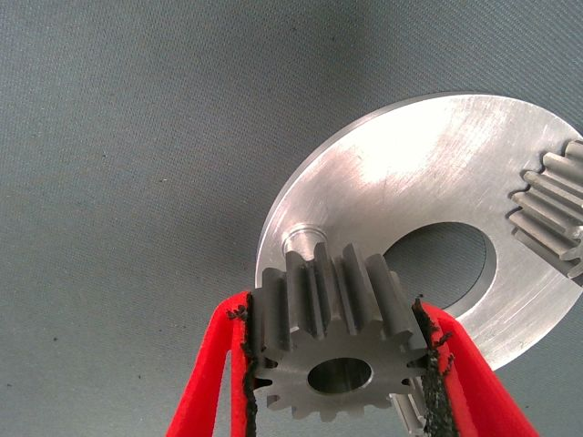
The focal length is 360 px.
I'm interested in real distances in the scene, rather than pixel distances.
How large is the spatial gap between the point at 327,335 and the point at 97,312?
0.375 ft

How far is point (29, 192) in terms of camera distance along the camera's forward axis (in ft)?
0.393

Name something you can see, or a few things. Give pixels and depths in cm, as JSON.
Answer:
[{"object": "round silver plate", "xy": [428, 174], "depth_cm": 11.8}, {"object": "smaller gear", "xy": [337, 350], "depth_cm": 7.6}, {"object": "bare peg", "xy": [305, 240], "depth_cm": 12.0}]

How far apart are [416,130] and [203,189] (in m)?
0.074

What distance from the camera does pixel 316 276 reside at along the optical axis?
0.275 feet

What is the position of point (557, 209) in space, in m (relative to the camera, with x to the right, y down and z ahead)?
(0.083, -0.004, 0.112)

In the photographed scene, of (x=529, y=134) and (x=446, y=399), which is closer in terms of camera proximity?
(x=446, y=399)

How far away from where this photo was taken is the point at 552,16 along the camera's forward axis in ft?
0.364

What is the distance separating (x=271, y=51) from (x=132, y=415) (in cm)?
17.9

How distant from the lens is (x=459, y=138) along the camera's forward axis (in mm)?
113

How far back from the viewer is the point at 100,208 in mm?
125

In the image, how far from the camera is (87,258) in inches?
5.24

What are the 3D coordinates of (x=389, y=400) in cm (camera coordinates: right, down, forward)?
(2.3, 4.5, 8.9)

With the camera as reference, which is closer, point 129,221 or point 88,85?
point 88,85

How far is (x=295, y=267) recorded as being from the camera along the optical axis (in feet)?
0.283

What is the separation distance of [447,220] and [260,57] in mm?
85

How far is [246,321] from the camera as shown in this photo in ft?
0.268

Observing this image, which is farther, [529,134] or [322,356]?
[529,134]
